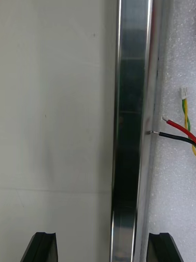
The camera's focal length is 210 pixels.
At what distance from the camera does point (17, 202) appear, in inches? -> 5.3in
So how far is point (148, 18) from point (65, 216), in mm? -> 119mm
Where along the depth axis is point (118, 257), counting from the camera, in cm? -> 9.9cm
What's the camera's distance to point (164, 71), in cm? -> 9.7cm
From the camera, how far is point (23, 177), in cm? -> 12.8cm
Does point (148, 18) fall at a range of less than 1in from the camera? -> no
